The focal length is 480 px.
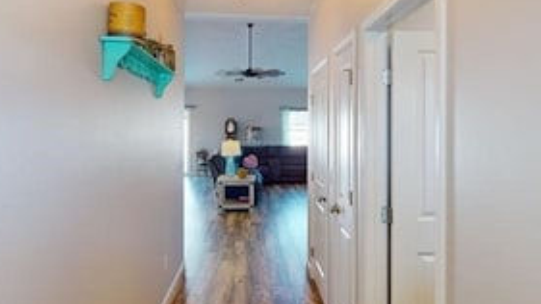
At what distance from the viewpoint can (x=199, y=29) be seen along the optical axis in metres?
6.59

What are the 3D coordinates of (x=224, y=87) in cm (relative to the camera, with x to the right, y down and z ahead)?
(-126, -181, 1306)

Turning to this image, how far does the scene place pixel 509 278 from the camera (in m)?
1.12

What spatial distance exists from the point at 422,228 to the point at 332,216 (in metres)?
1.10

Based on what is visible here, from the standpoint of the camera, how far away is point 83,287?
1.98 m

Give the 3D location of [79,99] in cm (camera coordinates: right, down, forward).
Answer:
(-76, -22, 191)

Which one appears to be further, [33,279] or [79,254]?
[79,254]

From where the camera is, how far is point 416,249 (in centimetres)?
244

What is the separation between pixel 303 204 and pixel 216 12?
5.20 metres

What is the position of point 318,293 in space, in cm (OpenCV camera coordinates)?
(42, 119, 414)

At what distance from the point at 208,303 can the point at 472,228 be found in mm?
3083

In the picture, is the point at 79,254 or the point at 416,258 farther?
the point at 416,258

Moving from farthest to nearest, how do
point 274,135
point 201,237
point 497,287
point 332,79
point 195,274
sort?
point 274,135, point 201,237, point 195,274, point 332,79, point 497,287

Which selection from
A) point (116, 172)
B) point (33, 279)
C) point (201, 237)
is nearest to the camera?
point (33, 279)

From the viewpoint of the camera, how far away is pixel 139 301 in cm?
293

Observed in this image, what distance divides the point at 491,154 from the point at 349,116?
168 centimetres

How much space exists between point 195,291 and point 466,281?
3.30m

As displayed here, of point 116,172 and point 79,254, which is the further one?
point 116,172

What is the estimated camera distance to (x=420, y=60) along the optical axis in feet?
7.75

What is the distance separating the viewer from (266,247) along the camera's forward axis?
587 cm

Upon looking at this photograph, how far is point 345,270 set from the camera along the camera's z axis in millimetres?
3016

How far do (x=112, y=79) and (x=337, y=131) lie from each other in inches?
60.2

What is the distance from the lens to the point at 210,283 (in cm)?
449
